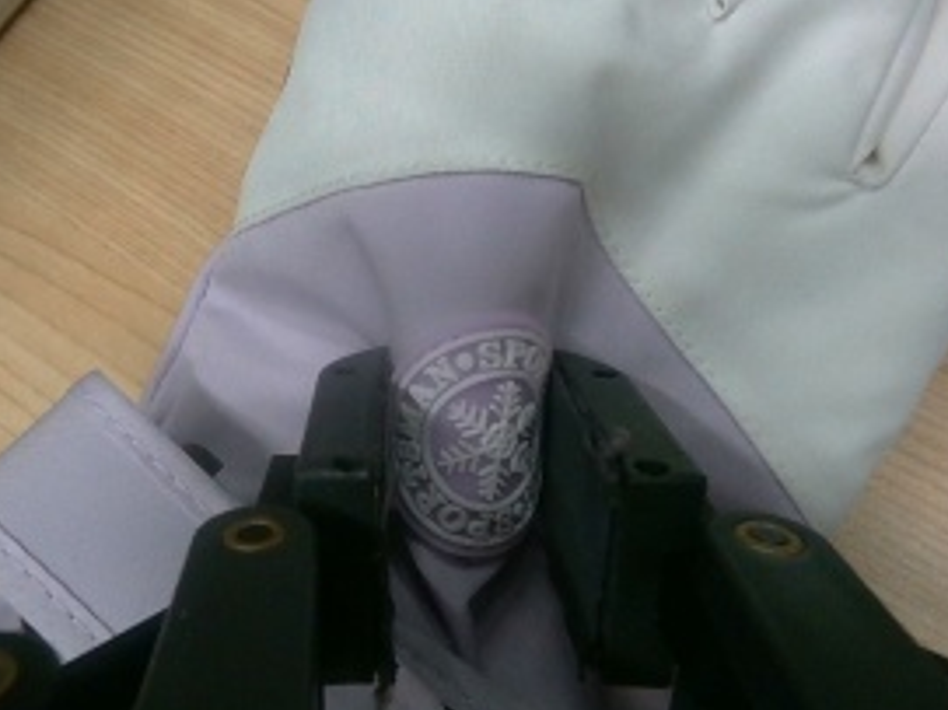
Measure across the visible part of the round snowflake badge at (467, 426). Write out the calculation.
Real size ≈ 2.8 cm
Opposite edges: (457, 557), (475, 334)
Apparent size = √((475 − 457)² + (557 − 334)²) = 224 px
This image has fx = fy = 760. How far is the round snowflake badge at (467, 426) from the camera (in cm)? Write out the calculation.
Depth = focal length × real size ÷ apparent size = 760 × 2.8 ÷ 224 = 9.5 cm
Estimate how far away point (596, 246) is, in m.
0.103
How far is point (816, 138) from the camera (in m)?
0.102
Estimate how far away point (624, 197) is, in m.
0.102
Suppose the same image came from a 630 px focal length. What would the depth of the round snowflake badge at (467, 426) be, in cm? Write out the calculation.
Depth = focal length × real size ÷ apparent size = 630 × 2.8 ÷ 224 = 7.9 cm
